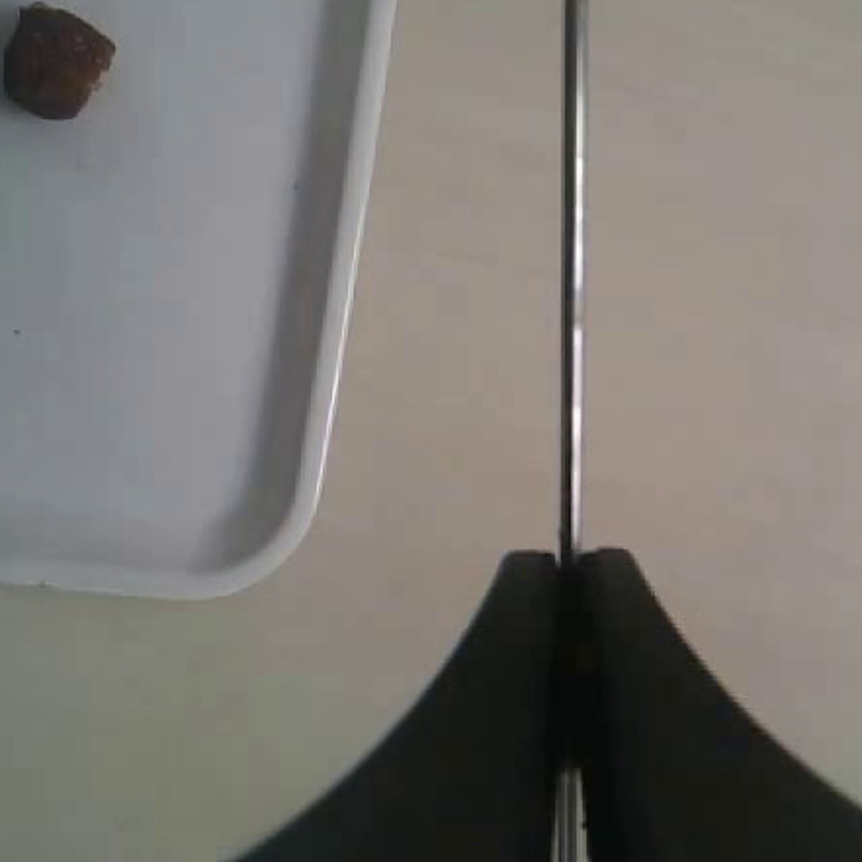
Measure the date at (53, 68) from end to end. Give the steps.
True size ≈ 2.7 cm
Opposite edges: (35, 116), (74, 13)
Size in the image = √((74 − 35)² + (116 − 13)²) = 110 px
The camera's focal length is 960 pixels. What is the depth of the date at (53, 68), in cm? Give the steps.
Depth = focal length × true size ÷ size in the image = 960 × 2.7 ÷ 110 = 23.6 cm
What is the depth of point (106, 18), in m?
0.251
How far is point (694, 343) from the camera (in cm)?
27.5
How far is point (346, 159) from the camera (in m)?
0.256
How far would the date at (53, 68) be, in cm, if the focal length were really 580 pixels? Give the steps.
Depth = focal length × true size ÷ size in the image = 580 × 2.7 ÷ 110 = 14.2 cm
